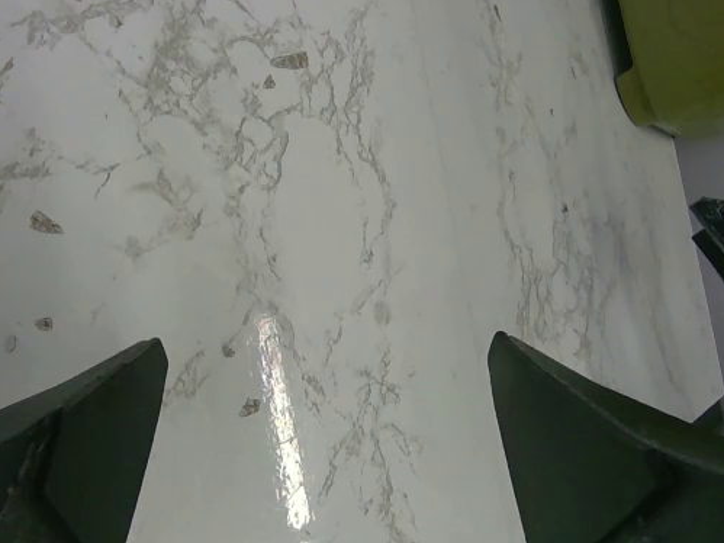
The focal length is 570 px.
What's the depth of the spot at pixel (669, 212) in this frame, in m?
0.673 m
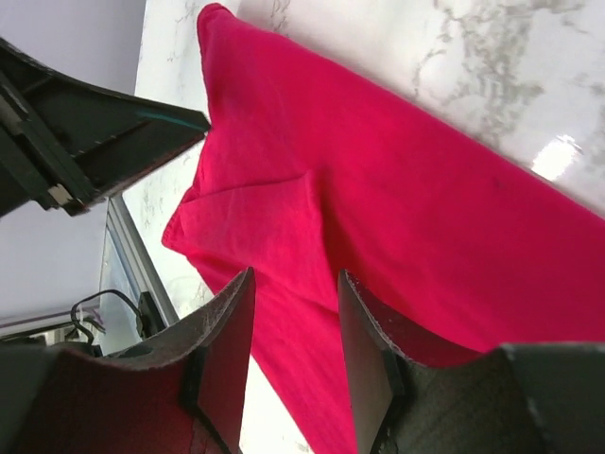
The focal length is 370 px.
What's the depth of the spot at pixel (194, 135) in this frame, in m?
0.227 m
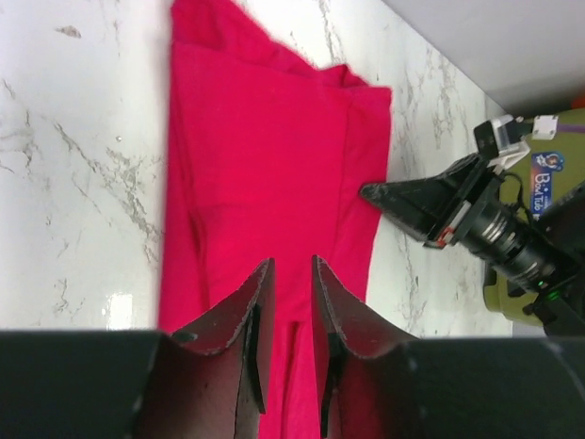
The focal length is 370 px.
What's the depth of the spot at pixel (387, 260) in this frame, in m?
0.427 m
